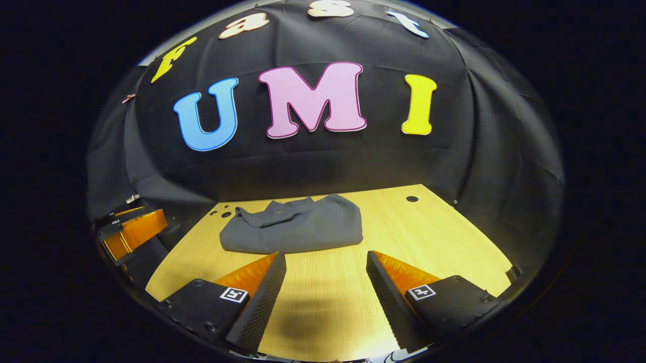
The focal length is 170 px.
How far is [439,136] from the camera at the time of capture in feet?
1.928

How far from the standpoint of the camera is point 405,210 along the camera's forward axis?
1.861 feet

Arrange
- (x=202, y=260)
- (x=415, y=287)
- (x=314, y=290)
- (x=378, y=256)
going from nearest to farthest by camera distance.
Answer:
(x=415, y=287)
(x=378, y=256)
(x=314, y=290)
(x=202, y=260)

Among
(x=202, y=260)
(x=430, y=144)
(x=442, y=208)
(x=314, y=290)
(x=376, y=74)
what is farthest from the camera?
(x=430, y=144)

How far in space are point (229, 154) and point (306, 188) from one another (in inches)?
14.90

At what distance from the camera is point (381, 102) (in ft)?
1.626

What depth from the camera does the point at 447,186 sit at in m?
0.748

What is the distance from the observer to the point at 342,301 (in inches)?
9.93

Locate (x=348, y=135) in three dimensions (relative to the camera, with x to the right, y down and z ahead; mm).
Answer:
(95, -213, 574)

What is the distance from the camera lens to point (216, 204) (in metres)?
0.757

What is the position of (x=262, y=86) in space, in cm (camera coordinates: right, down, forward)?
(-20.8, -38.3, 42.4)

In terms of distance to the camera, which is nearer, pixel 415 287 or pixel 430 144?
pixel 415 287

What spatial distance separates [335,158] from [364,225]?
0.312 m

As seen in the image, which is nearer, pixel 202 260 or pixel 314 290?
pixel 314 290

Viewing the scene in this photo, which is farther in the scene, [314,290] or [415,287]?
[314,290]

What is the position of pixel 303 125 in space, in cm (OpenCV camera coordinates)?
(-6.9, -24.1, 53.2)

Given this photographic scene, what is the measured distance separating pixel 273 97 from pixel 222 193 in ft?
1.863

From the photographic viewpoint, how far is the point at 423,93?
45.9 centimetres

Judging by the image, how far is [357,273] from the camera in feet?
1.072

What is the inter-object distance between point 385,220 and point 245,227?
0.476 metres

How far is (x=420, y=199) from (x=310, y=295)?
61.3 centimetres

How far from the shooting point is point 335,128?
547 mm

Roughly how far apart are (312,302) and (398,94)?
774 millimetres
